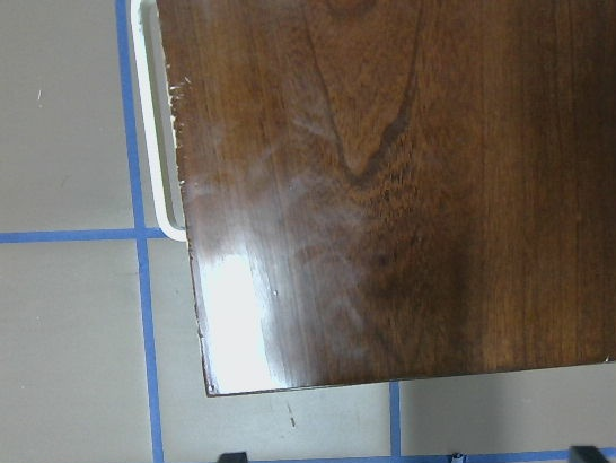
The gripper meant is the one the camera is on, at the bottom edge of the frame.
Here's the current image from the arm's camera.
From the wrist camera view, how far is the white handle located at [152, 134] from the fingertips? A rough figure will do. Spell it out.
Twenty-eight centimetres
